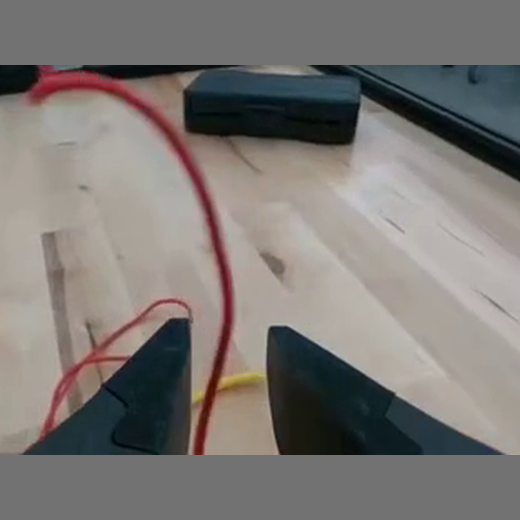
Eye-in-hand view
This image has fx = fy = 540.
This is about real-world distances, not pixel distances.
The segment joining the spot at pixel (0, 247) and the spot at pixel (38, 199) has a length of 2.6 inches.
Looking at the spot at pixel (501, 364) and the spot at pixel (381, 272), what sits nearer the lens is the spot at pixel (501, 364).
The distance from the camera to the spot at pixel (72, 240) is 13.8 inches.
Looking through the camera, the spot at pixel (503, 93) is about 114.4 inches away.
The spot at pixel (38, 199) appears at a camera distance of 15.6 inches.
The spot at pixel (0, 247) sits 13.5 inches from the camera.
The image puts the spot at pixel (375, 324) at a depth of 11.8 inches.
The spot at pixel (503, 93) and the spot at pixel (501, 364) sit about 117.3 inches from each other.
